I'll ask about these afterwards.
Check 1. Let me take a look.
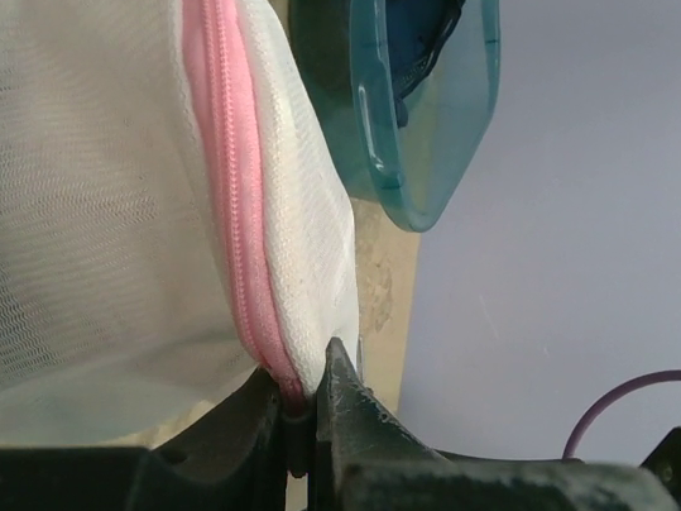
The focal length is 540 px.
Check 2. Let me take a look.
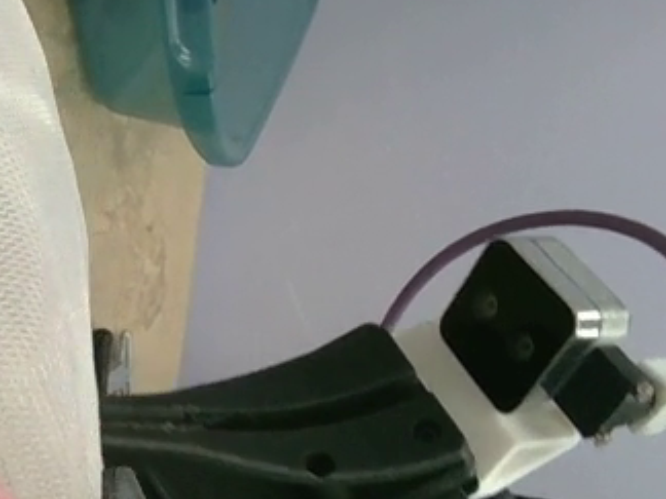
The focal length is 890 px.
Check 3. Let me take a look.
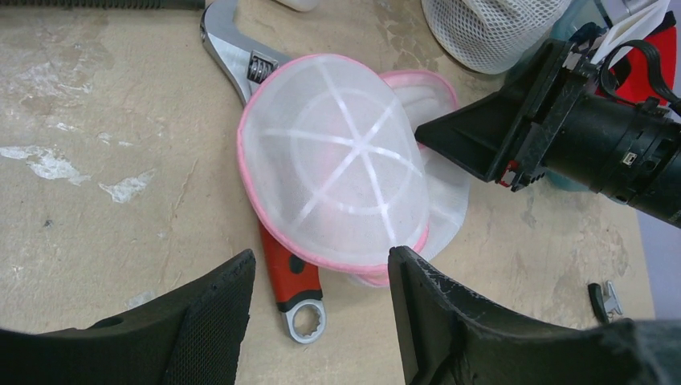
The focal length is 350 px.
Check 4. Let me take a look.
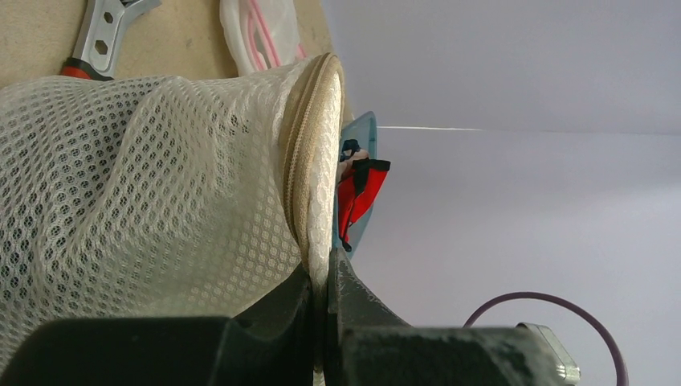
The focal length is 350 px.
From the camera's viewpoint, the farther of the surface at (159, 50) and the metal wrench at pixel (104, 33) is the surface at (159, 50).
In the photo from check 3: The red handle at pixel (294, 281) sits 23.6 centimetres from the camera.
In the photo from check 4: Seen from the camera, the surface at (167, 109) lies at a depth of 15.1 centimetres.
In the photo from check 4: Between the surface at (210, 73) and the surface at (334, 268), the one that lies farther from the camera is the surface at (210, 73).
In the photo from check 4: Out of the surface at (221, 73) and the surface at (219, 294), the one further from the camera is the surface at (221, 73).
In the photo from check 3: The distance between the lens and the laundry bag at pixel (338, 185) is 20.5 centimetres.
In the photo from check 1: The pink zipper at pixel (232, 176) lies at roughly 9.4 centimetres from the camera.
